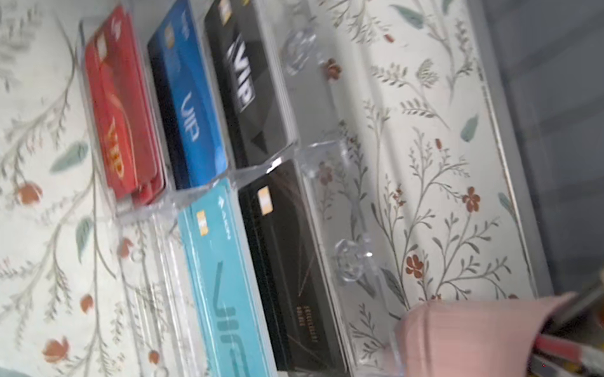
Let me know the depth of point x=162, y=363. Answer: Approx. 234 mm
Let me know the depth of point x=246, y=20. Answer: Approx. 194 mm
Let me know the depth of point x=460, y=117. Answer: Approx. 349 mm
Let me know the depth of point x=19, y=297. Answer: Approx. 219 mm
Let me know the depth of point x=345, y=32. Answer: Approx. 327 mm
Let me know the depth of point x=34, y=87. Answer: Approx. 242 mm
